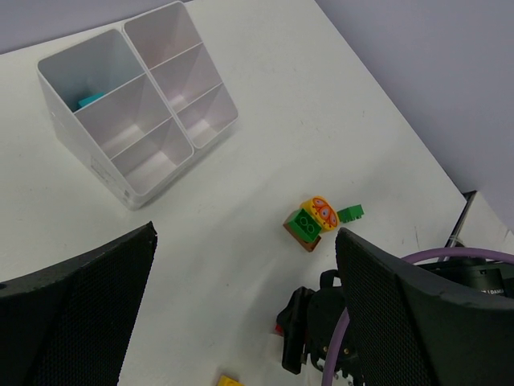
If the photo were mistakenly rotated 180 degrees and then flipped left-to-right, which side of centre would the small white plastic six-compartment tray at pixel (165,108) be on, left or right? left
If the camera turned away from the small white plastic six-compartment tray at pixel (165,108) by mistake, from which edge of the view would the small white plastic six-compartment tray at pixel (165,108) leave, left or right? left
